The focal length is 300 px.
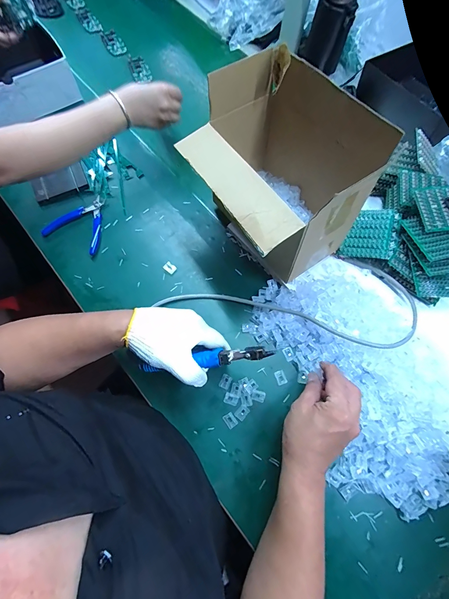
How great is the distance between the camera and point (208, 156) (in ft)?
1.373

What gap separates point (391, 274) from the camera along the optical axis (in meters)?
0.534

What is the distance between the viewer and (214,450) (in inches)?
17.42

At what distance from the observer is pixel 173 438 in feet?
1.396

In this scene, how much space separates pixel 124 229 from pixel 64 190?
0.457 ft

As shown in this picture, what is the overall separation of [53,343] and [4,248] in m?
0.462

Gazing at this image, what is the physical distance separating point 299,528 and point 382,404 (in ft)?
0.671

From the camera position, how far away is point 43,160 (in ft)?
1.545

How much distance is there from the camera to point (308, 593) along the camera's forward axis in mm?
316

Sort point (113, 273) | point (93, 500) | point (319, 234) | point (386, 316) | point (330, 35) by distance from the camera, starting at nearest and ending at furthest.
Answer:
1. point (93, 500)
2. point (319, 234)
3. point (386, 316)
4. point (113, 273)
5. point (330, 35)

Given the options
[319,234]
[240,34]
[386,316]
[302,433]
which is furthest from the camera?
[240,34]

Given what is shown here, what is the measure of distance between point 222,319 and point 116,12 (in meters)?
1.048

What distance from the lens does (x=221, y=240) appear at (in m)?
0.568

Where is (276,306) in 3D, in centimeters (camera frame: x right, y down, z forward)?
(8.8, 1.2, 50.6)

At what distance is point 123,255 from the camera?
0.547 m

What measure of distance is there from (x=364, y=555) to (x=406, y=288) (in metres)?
0.406

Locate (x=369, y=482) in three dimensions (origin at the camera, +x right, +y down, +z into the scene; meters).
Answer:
(0.207, 0.260, 0.426)

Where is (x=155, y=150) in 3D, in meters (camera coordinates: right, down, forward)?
(-0.151, -0.325, 0.652)

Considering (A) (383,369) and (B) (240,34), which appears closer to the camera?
(A) (383,369)

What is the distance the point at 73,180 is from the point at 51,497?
53.3 cm

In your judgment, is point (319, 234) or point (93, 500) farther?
point (319, 234)

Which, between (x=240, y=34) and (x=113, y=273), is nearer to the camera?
(x=113, y=273)

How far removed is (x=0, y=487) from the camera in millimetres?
198
